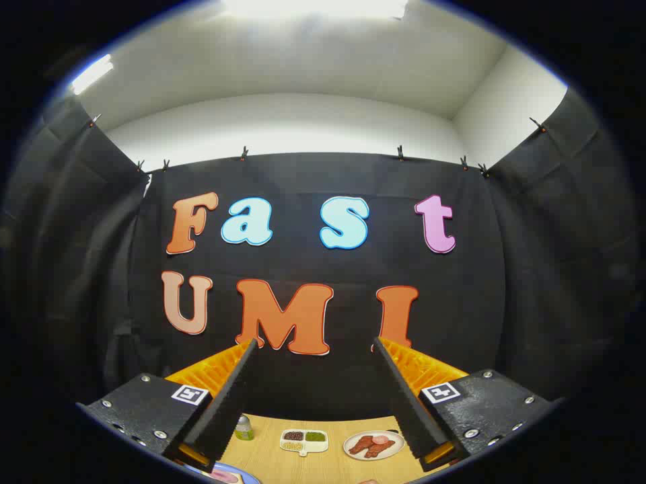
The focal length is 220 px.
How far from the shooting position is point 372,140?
1739mm

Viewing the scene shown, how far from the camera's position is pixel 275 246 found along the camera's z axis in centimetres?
77.5

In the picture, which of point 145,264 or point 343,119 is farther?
point 343,119

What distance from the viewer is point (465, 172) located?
0.83 m

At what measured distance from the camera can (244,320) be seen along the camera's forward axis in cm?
71.5

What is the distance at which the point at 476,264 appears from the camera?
0.70 m

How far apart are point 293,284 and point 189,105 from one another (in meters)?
2.61

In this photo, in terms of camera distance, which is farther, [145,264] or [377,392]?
[145,264]

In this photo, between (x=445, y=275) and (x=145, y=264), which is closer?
(x=445, y=275)

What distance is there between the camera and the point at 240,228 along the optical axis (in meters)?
0.81

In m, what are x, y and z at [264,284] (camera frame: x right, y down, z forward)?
(-0.203, 0.170, 0.737)

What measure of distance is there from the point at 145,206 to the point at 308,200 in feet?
3.05

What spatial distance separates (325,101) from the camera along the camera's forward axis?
180.1 cm

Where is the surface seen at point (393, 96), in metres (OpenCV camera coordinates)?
(0.762, -1.808, 1.785)

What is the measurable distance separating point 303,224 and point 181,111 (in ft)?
7.82

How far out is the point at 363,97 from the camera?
6.107 feet

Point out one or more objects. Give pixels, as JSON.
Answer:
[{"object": "divided tray", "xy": [304, 440]}, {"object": "small green-capped bottle", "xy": [245, 428]}]

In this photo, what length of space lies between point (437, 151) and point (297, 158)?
64.74 inches
